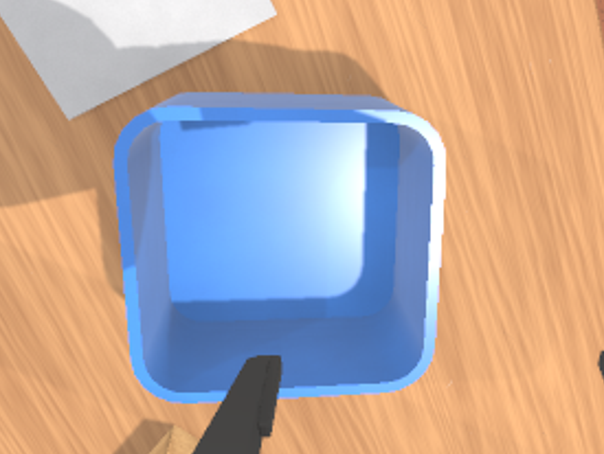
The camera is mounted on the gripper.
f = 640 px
Prompt: what is distance of pixel [565, 119] to the camera
Reply in plain English.
Response: The camera is 30.9 cm from pixel [565, 119].

Prompt: The bin at [280, 242] closer than 20 cm to the lens?
Response: no

Prompt: In this picture, how far from the camera is pixel [165, 1]? Reply in plain English.
Response: Close to 28.6 cm.

Prompt: need distance the bin at [280, 242] to pixel [576, 108]
Reply in plain English.
Response: The distance is about 16.1 cm.

